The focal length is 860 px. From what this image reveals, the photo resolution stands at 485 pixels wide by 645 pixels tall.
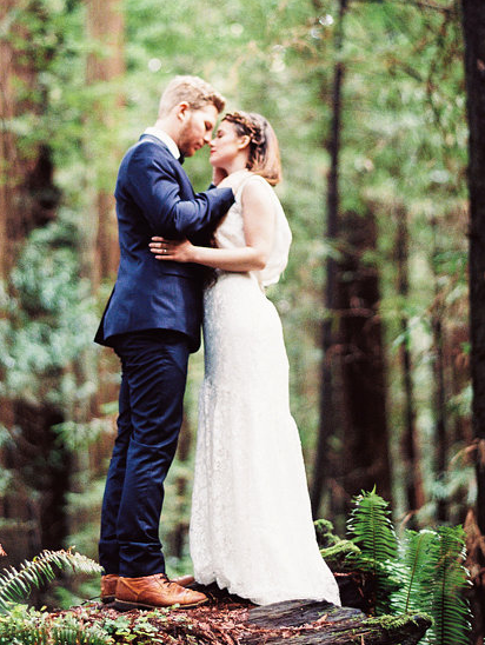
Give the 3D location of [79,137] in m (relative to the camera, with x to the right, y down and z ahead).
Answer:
(-2.44, -2.78, 12.64)

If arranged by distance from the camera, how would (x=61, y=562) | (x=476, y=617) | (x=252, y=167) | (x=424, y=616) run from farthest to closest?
(x=476, y=617)
(x=252, y=167)
(x=424, y=616)
(x=61, y=562)

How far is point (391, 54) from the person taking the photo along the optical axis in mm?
9204

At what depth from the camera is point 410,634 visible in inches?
173

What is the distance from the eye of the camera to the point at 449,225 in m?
13.8

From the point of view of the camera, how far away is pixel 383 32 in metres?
12.3

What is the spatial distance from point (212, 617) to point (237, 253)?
78.0 inches

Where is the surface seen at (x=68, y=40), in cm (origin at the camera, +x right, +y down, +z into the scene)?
(-270, -439, 1301)

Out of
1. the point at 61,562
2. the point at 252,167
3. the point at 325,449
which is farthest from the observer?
the point at 325,449

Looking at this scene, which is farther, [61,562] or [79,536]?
[79,536]

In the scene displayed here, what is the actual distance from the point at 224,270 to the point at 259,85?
8.81 metres

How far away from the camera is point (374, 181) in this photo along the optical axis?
13.3 meters

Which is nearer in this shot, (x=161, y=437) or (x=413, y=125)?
(x=161, y=437)

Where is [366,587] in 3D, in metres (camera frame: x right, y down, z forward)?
(0.72, 1.54, 5.21)

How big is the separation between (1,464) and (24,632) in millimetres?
8518

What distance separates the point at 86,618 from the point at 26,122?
9.34 metres

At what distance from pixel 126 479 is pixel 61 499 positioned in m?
7.80

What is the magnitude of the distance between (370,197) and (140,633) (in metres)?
11.5

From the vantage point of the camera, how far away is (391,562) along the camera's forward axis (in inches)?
196

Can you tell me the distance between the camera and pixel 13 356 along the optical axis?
11.4m

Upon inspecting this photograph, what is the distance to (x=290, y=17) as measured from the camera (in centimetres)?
1126

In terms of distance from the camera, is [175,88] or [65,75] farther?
[65,75]

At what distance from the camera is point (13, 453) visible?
11592 mm
